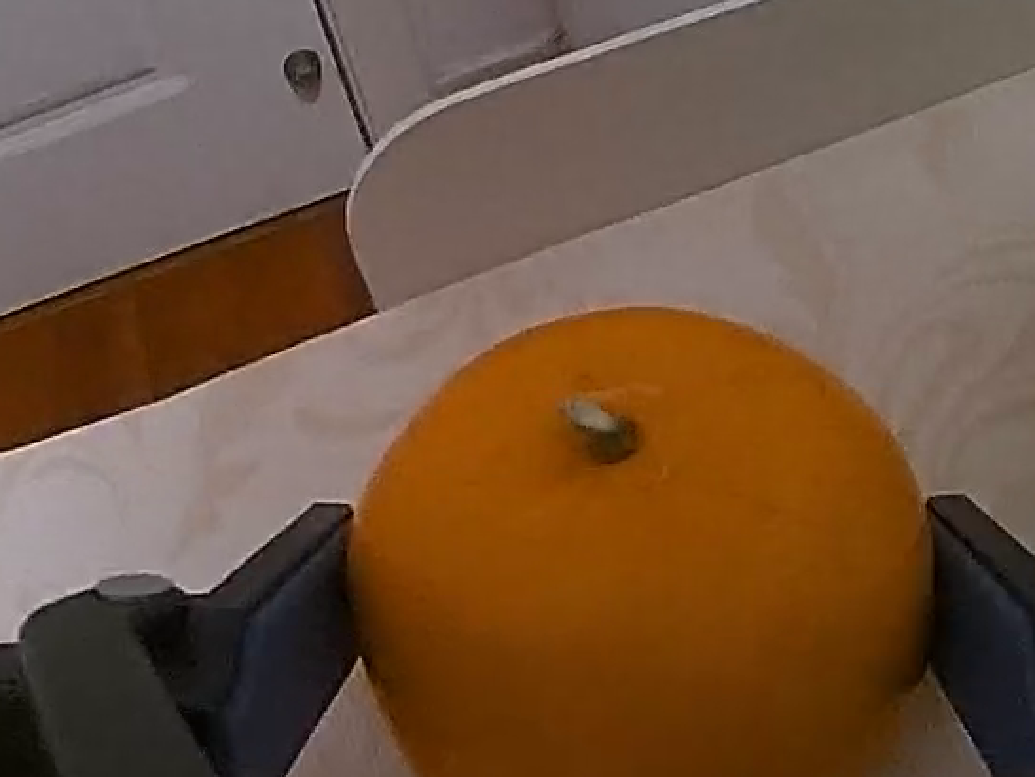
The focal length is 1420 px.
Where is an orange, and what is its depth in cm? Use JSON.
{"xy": [635, 560], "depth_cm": 11.8}
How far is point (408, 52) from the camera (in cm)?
123.0
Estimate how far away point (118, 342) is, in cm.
122.2
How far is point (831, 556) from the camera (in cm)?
12.0
